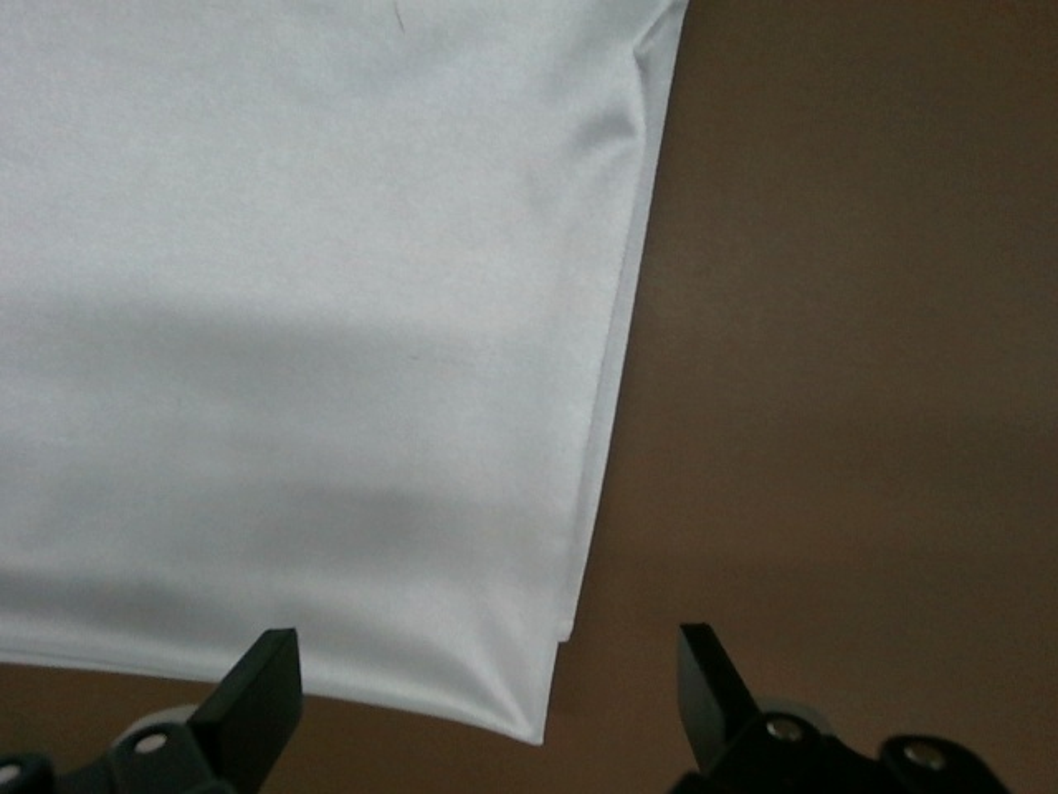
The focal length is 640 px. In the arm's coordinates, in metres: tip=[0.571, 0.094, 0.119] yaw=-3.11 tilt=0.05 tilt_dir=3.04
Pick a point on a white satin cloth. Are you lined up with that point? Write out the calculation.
White satin cloth: pixel (321, 240)
Where the gripper would land: (492, 506)
Gap right in the picture ≈ -0.067 m
Gap up in the picture ≈ 0.112 m
Picture right, in the arm's axes = (cos(yaw), sin(yaw)) = (cos(-3.11), sin(-3.11)) = (-1.000, -0.032)
Picture up, in the arm's axes = (-sin(yaw), cos(yaw)) = (0.032, -1.000)
Move = gap right × picture right + gap up × picture up = -0.067 × (-1.000, -0.032) + 0.112 × (0.032, -1.000) = (0.071, -0.110) m
Goal = tip + move = (0.571, 0.094) + (0.071, -0.110) = (0.642, -0.016) m
Length of the move = √(0.071² + (-0.110)²) = 0.131 m
Lined up (within 0.02 m)? 0.131 ≥ 0.02, so no
